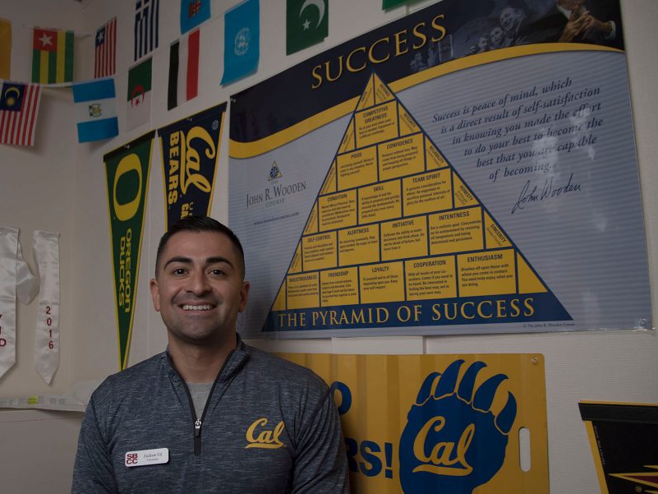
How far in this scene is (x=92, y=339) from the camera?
2.89 meters

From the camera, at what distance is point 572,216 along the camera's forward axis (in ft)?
4.16

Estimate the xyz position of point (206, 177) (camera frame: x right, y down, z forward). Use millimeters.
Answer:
(-438, -250, 2229)

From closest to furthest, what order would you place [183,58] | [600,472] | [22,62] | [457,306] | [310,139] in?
[600,472]
[457,306]
[310,139]
[183,58]
[22,62]

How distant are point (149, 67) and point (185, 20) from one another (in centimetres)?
31

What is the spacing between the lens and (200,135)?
2280 mm

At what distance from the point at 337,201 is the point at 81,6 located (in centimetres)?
238

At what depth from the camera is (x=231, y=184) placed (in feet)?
6.91

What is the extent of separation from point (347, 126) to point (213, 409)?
0.83m

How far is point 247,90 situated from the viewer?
81.9 inches

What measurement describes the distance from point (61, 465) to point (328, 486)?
1589mm

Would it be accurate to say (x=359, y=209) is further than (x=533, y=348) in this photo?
Yes

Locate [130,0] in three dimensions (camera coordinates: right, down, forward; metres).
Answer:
(-0.92, -1.14, 2.88)

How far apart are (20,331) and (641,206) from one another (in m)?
2.72

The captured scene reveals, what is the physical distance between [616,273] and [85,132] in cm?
248

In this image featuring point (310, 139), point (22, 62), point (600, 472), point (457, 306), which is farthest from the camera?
point (22, 62)

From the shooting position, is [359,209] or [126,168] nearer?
[359,209]

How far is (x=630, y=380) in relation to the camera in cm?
118

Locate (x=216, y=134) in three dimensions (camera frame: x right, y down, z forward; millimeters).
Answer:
(-398, -398, 2203)

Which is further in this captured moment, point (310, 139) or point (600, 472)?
point (310, 139)

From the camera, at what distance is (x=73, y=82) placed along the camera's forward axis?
302 centimetres

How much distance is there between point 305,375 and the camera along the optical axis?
1.59m

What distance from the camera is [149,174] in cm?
256
